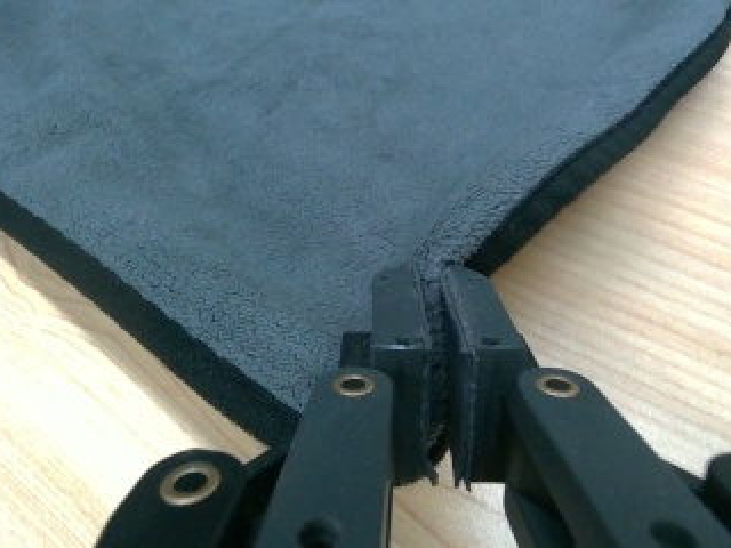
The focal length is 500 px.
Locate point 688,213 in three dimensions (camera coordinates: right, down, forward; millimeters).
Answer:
(112, -21, 167)

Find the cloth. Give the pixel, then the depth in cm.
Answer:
(279, 138), 19.4 cm

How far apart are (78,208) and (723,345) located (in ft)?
0.710

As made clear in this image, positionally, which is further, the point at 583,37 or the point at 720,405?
the point at 583,37

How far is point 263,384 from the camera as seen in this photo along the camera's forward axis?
0.119m

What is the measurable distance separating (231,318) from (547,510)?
4.00 inches

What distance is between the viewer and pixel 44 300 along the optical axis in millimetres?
180

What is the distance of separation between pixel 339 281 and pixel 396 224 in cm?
2.9

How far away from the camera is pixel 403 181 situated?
176 millimetres

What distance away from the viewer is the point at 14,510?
0.141m

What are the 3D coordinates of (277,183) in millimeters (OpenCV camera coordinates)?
(-32, -33, 182)

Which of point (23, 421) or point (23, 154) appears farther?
point (23, 154)

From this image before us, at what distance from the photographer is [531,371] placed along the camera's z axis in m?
0.072

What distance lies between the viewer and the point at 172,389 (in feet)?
0.507

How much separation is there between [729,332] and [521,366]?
0.109 meters

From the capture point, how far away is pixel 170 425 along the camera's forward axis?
14.9 centimetres

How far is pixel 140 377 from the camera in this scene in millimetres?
159

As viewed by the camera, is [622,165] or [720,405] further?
[622,165]
